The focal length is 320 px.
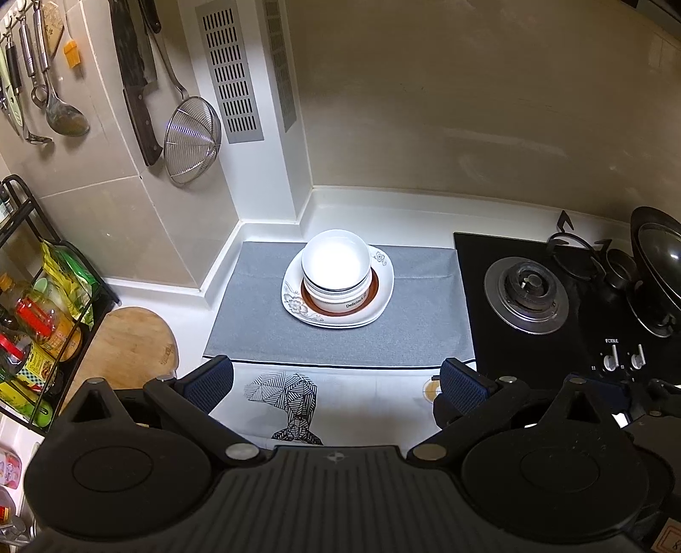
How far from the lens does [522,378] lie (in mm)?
481

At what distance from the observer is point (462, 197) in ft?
2.42

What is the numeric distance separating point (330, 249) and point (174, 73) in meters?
0.43

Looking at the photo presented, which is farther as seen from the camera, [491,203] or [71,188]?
[491,203]

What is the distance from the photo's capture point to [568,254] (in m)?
0.65

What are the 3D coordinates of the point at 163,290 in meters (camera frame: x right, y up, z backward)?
(-0.376, -0.011, -0.615)

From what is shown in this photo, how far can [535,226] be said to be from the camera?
724 mm

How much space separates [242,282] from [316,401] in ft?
1.02

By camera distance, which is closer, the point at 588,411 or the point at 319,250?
the point at 588,411

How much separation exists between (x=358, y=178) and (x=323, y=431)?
58.8 cm

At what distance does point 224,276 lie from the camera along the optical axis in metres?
0.67

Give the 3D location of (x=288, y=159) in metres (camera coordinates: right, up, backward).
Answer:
(-0.104, 0.259, -0.621)

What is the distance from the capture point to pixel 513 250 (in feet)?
2.21

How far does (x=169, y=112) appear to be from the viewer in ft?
1.33

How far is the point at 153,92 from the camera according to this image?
36.1cm

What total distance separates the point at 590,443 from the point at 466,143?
0.72 m
